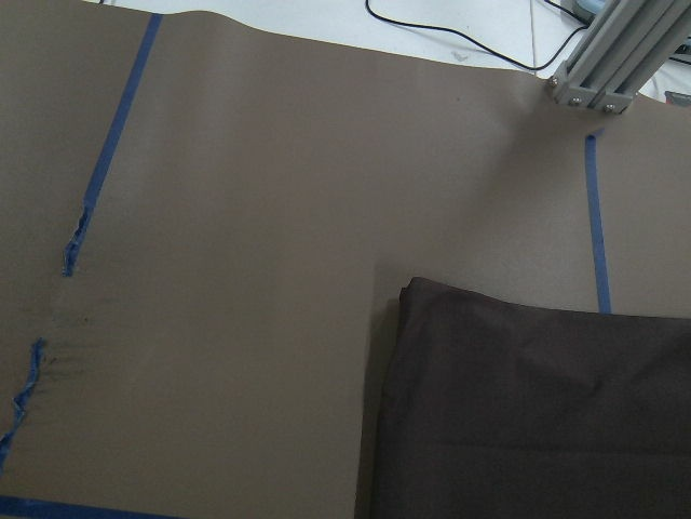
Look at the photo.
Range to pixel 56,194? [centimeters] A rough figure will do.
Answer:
37 cm
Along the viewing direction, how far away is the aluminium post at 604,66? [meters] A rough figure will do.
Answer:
0.41 m
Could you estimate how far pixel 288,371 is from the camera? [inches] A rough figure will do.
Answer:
13 in
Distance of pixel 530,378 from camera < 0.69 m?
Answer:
yes
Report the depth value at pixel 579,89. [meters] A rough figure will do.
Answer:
0.44 m
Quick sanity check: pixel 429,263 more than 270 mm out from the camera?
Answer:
yes
